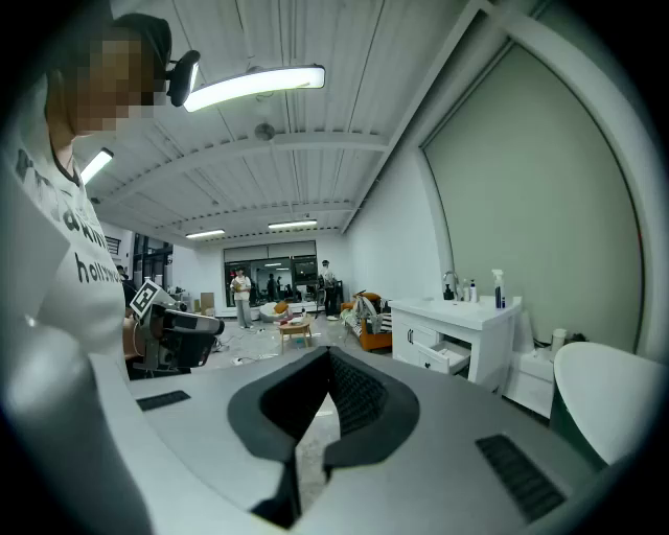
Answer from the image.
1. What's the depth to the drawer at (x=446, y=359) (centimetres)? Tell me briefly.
The distance between the lens and the drawer at (x=446, y=359) is 59 cm.
